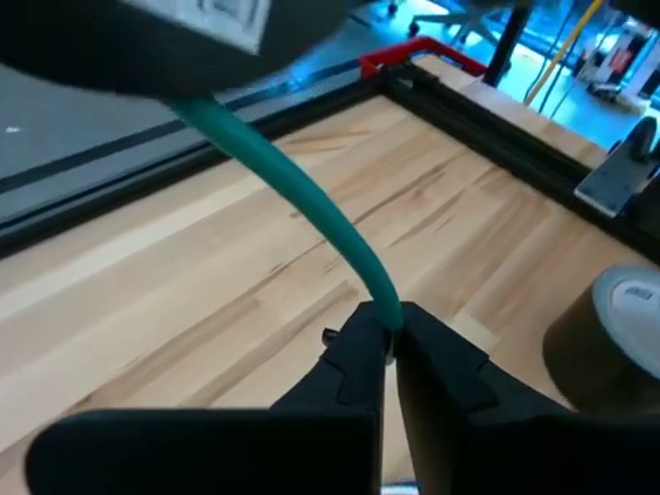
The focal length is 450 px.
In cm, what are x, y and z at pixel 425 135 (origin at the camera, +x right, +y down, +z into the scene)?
(12.2, -14.3, 56.6)

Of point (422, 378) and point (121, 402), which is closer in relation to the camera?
point (422, 378)

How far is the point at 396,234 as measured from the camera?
17.10 inches

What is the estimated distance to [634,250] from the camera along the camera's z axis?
47.4 cm

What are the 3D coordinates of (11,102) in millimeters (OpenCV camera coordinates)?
(-1293, -589, 1823)

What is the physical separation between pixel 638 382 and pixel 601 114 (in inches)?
115.37

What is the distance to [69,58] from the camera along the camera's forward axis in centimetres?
4.7

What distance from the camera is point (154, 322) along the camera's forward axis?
330 millimetres

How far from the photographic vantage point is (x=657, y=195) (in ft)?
1.463

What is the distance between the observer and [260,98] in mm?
2191

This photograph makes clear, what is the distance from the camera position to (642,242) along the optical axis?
463 mm

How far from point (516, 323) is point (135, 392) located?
30.5cm

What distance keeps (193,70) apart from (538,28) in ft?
11.742

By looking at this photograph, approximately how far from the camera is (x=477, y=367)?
0.071 m

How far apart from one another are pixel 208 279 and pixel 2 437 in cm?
16.3

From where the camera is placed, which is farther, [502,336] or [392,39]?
[392,39]

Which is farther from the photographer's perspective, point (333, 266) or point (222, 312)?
point (333, 266)
